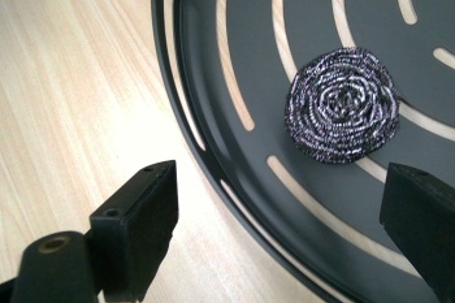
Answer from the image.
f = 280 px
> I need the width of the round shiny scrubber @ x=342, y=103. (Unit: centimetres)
That'd be about 5.8 centimeters.
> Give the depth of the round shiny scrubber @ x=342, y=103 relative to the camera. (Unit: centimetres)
Somewhere near 14.1 centimeters.
